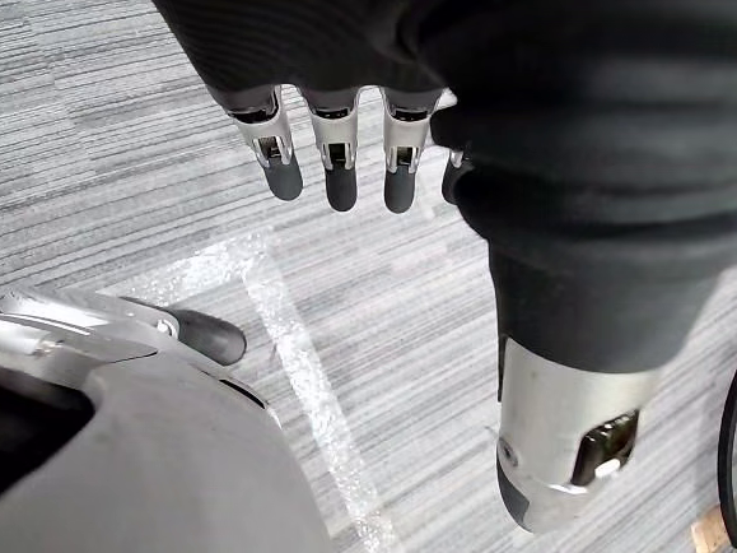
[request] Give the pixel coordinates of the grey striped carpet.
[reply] [117, 135]
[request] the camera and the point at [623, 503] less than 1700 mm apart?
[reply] Yes.
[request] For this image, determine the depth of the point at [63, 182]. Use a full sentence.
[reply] The camera is separated from the point at [63, 182] by 477 mm.
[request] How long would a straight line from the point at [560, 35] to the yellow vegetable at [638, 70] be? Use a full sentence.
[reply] I can't tell, because I don't see any yellow vegetable.
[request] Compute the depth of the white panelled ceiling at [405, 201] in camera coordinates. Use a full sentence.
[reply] I'd need a view that shows the white panelled ceiling, and this one doesn't.
